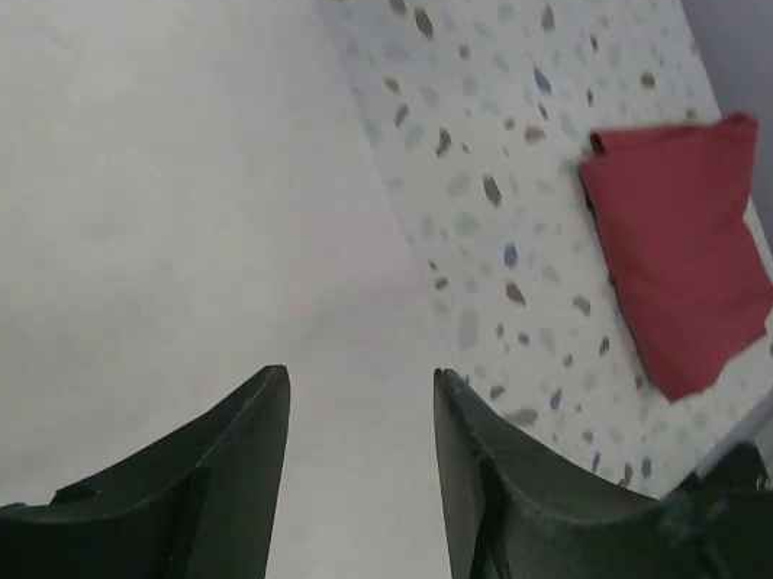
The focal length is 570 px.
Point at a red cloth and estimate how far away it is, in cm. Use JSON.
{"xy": [669, 187], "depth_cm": 42.5}
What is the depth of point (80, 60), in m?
0.273
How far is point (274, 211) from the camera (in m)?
0.311
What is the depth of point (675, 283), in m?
0.415
